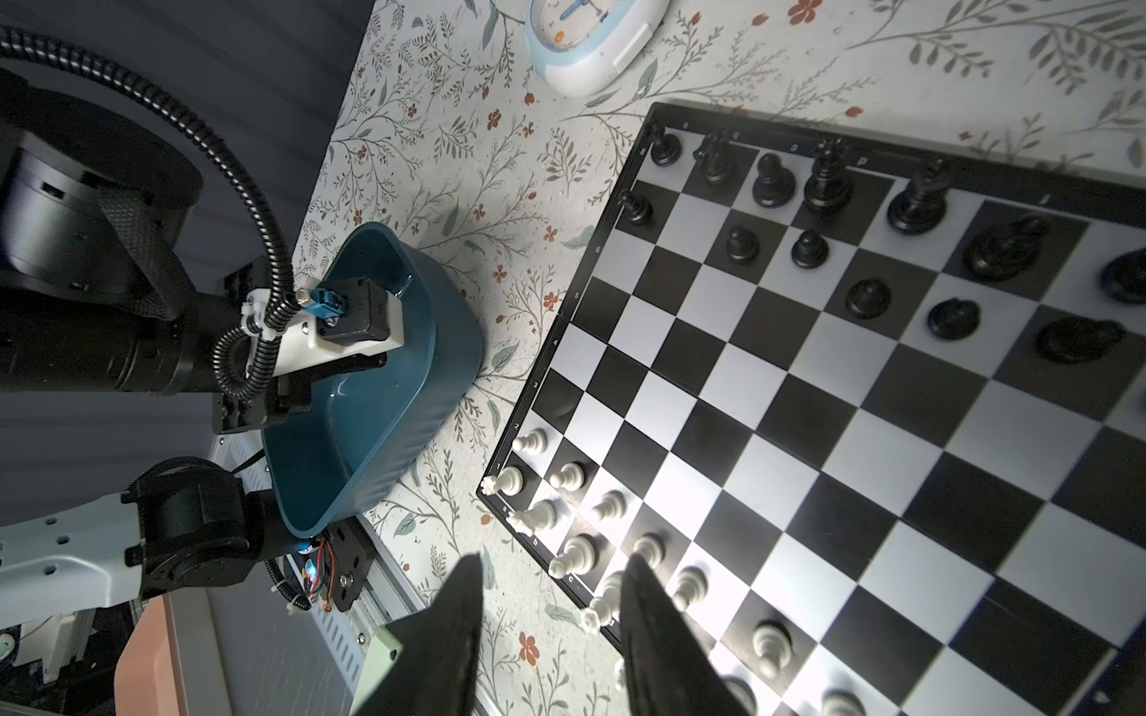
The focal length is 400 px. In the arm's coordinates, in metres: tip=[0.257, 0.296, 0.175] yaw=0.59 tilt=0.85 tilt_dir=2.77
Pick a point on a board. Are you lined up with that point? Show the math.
Board: pixel (893, 483)
Going straight down, the gripper lands at: (699, 496)
Offset right in the picture ≈ 0.082 m
Offset up in the picture ≈ 0.010 m
Picture right, in the arm's axes = (cos(yaw), sin(yaw)) = (cos(0.59), sin(0.59)) = (0.831, 0.556)
Picture up, in the arm's axes = (-sin(yaw), cos(yaw)) = (-0.556, 0.831)
Move = offset right × picture right + offset up × picture up = 0.082 × (0.831, 0.556) + 0.010 × (-0.556, 0.831) = (0.063, 0.054) m
New position = tip + move = (0.257, 0.296) + (0.063, 0.054) = (0.320, 0.350) m
Length of the move = √(0.063² + 0.054²) = 0.083 m
Lined up (within 0.02 m)? 0.083 ≥ 0.02, so no
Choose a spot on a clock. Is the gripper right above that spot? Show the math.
Clock: pixel (587, 38)
Going straight down, the gripper lands at: (699, 496)
Offset right in the picture ≈ -0.046 m
Offset up in the picture ≈ 0.271 m
Picture right, in the arm's axes = (cos(yaw), sin(yaw)) = (cos(0.59), sin(0.59)) = (0.831, 0.556)
Picture up, in the arm's axes = (-sin(yaw), cos(yaw)) = (-0.556, 0.831)
Move = offset right × picture right + offset up × picture up = -0.046 × (0.831, 0.556) + 0.271 × (-0.556, 0.831) = (-0.189, 0.200) m
New position = tip + move = (0.257, 0.296) + (-0.189, 0.200) = (0.068, 0.496) m
Length of the move = √((-0.189)² + 0.200²) = 0.275 m
Lined up (within 0.02 m)? 0.275 ≥ 0.02, so no
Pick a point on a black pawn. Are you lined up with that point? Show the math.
Black pawn: pixel (952, 319)
Going straight down, the gripper lands at: (699, 496)
Offset right in the picture ≈ 0.107 m
Offset up in the picture ≈ 0.072 m
Picture right, in the arm's axes = (cos(yaw), sin(yaw)) = (cos(0.59), sin(0.59)) = (0.831, 0.556)
Picture up, in the arm's axes = (-sin(yaw), cos(yaw)) = (-0.556, 0.831)
Move = offset right × picture right + offset up × picture up = 0.107 × (0.831, 0.556) + 0.072 × (-0.556, 0.831) = (0.049, 0.119) m
New position = tip + move = (0.257, 0.296) + (0.049, 0.119) = (0.306, 0.415) m
Length of the move = √(0.049² + 0.119²) = 0.129 m
Lined up (within 0.02 m)? 0.129 ≥ 0.02, so no
